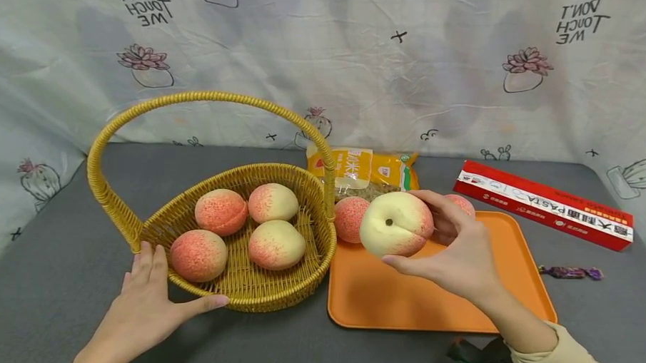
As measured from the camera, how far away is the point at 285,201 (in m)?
0.50

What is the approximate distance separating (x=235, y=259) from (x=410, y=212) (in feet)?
0.99

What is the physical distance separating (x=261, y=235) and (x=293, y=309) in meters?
0.12

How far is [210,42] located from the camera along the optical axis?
1.796 ft

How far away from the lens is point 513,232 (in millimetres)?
520

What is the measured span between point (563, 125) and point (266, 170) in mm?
537

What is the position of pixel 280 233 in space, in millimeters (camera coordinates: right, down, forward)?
(-57, 77, 445)

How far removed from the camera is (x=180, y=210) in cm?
49.9

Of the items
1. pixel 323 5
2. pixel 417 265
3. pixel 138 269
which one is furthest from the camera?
pixel 323 5

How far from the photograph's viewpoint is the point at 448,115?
1.978 feet

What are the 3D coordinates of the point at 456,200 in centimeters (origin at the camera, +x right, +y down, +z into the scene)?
(20.2, 3.2, 49.2)

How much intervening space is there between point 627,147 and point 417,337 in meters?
0.50

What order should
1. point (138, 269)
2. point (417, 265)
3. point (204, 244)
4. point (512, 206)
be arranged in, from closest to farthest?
1. point (417, 265)
2. point (138, 269)
3. point (204, 244)
4. point (512, 206)

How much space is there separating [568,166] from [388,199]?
1.807 ft

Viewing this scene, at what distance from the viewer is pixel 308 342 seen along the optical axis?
417 mm

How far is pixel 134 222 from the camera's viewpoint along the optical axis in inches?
16.63

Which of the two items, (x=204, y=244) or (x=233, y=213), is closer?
(x=204, y=244)

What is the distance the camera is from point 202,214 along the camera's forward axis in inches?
18.84

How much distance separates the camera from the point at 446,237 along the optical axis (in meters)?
0.34

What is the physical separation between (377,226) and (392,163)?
1.043 ft

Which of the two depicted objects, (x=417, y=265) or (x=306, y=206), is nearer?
(x=417, y=265)

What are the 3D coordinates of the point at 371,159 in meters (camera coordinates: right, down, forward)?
(0.090, -0.046, 0.613)

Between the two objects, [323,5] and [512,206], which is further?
[512,206]
